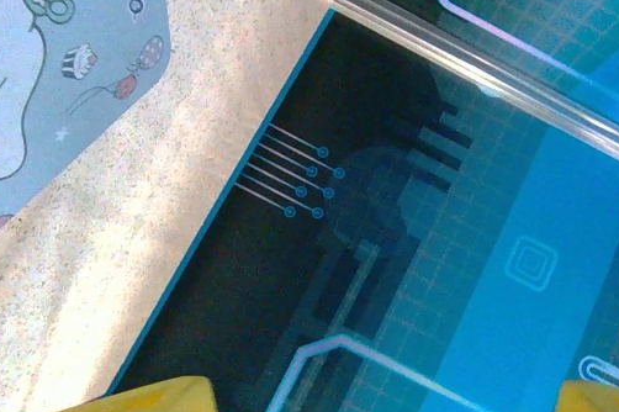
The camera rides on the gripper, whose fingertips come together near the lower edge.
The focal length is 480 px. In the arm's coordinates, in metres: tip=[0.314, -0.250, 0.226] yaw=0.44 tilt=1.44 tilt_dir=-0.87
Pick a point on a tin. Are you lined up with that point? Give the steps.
Tin: pixel (57, 54)
Going straight down, the gripper lands: left of the picture
Offset right in the picture ≈ 0.021 m
Offset up in the picture ≈ -0.083 m
Picture right, in the arm's axes = (cos(yaw), sin(yaw)) = (cos(0.44), sin(0.44)) = (0.905, 0.426)
Picture up, in the arm's axes = (-sin(yaw), cos(yaw)) = (-0.426, 0.905)
Move = offset right * picture right + offset up * picture up = 0.021 * (0.905, 0.426) + (-0.083) * (-0.426, 0.905) = (0.054, -0.066) m
New position = tip + move = (0.314, -0.250) + (0.054, -0.066) = (0.368, -0.316) m
Distance to move = sqrt(0.054^2 + (-0.066)^2) = 0.085 m
Lined up (within 0.02 m)? 0.085 >= 0.02, so no
